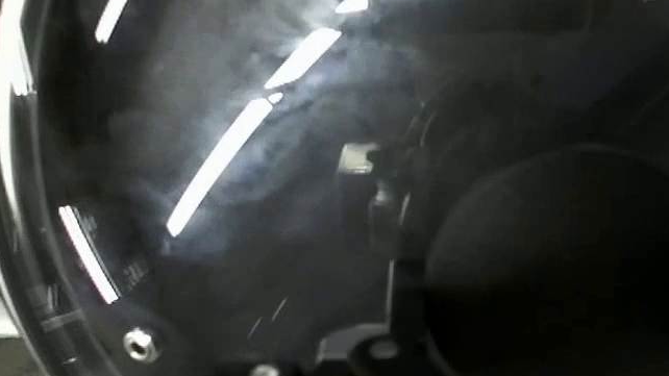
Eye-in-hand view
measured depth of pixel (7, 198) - 21 centimeters
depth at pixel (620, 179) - 14 centimeters
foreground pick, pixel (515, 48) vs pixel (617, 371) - pixel (617, 371)
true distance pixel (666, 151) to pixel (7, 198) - 18 centimeters
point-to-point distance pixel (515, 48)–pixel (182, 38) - 9 centimeters
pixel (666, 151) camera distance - 21 centimeters
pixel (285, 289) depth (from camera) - 23 centimeters
